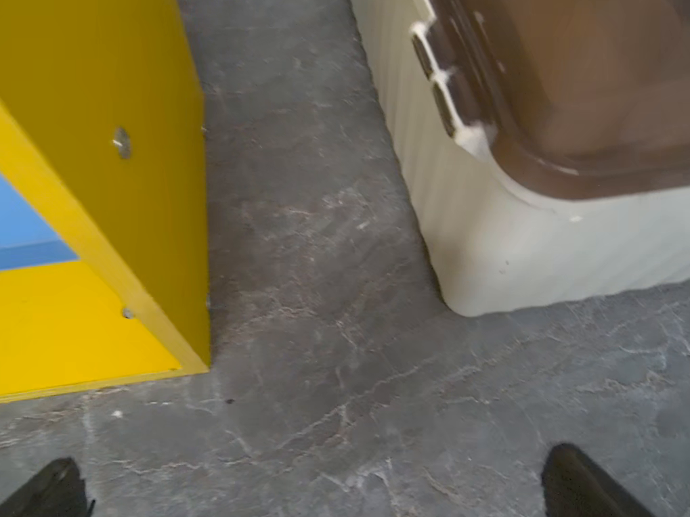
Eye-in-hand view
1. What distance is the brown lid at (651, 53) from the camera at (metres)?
I'd say 0.118 metres.
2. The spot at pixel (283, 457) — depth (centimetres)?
23.6 centimetres, roughly.
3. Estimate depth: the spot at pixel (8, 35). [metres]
The depth is 0.087 metres.
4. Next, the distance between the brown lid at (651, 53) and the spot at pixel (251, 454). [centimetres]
22.1 centimetres or so.
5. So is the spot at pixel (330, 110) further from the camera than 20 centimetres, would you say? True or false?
True.
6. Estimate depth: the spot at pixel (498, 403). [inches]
Roughly 10.0 inches.
